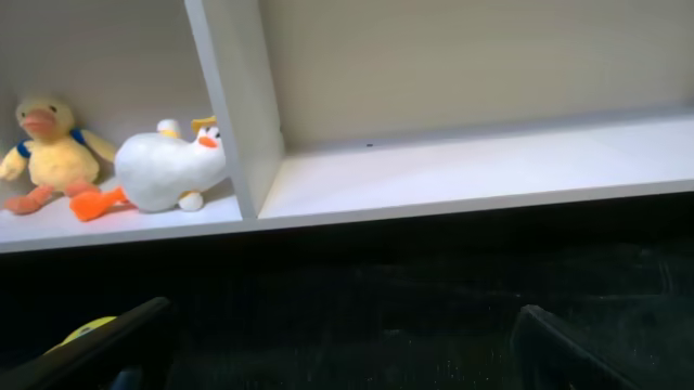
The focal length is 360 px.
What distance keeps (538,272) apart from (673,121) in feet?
0.877

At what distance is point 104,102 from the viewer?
0.432 m

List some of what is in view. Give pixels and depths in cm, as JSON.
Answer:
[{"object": "white duck", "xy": [163, 168], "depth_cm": 32.4}, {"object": "shelf", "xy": [455, 172], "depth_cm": 35.6}, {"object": "yellow duck", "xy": [45, 152], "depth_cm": 39.3}]

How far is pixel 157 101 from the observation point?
43.3 cm

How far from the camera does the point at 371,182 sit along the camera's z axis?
357 mm

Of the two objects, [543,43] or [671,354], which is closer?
[671,354]

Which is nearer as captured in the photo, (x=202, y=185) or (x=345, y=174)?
(x=202, y=185)

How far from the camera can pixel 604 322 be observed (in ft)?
0.927

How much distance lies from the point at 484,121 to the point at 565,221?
15.9 centimetres

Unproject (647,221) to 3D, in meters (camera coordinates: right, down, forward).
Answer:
(0.338, 0.026, 0.393)

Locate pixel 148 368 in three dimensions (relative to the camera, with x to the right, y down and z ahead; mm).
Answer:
(-47, 40, 83)

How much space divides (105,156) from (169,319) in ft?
1.426

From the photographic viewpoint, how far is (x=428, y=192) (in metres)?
0.325

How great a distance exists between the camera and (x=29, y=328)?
356 millimetres

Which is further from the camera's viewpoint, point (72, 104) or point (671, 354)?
point (72, 104)

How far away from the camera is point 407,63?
0.436 meters

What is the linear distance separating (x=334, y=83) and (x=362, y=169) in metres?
0.131

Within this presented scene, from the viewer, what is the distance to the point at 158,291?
1.259 ft
